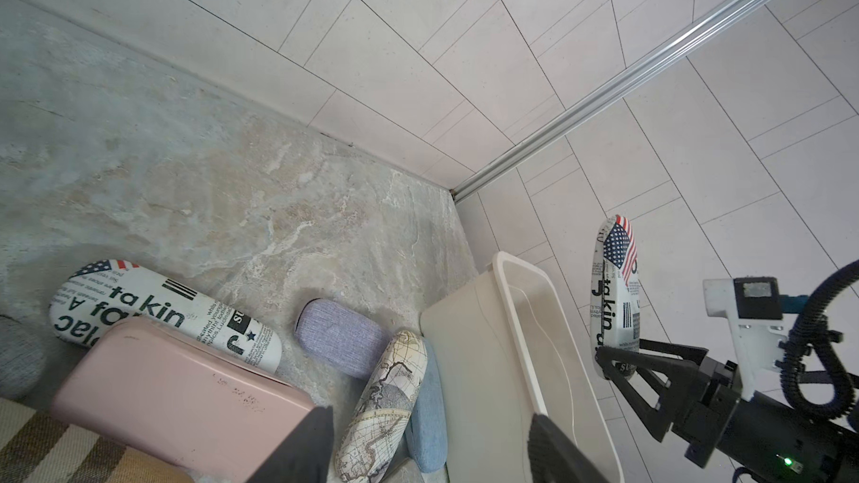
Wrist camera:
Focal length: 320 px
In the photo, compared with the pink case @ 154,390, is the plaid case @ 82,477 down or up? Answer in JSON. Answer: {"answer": "down"}
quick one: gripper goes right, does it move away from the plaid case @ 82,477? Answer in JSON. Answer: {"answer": true}
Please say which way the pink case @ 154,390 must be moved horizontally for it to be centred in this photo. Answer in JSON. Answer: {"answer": "right"}
